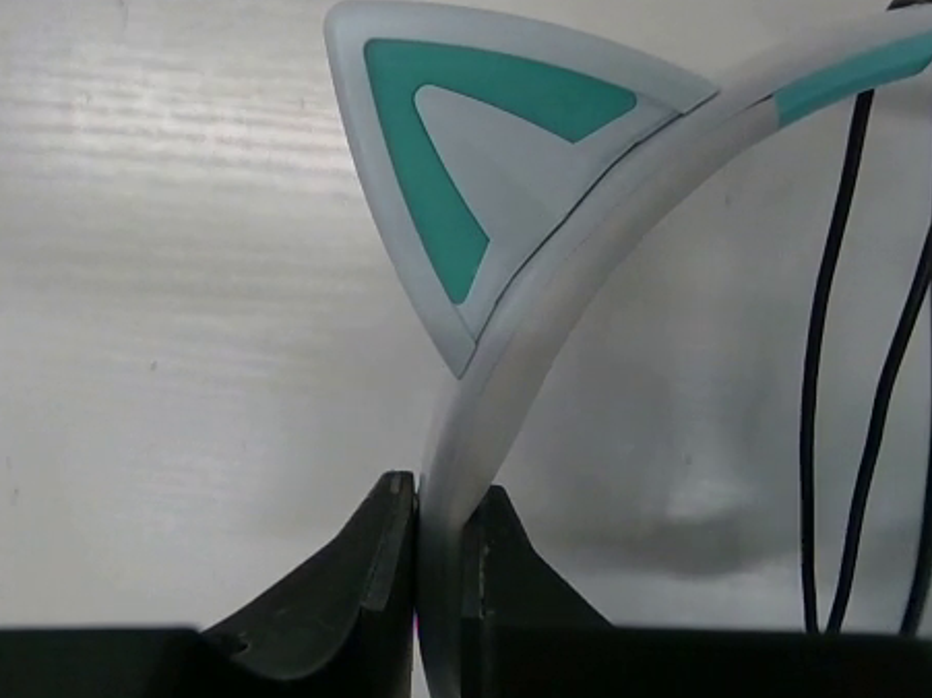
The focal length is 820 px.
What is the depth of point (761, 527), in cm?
23.1
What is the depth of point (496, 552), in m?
0.11
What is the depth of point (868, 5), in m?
0.19
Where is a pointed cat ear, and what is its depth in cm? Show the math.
Location: (484, 118)
Edges: (338, 7), (568, 215)
Size in the image = √((568 - 338)² + (215 - 7)²) = 310 px
Actual size ≈ 4.1 cm
Depth = focal length × actual size / size in the image = 820 × 4.1 / 310 = 10.8 cm
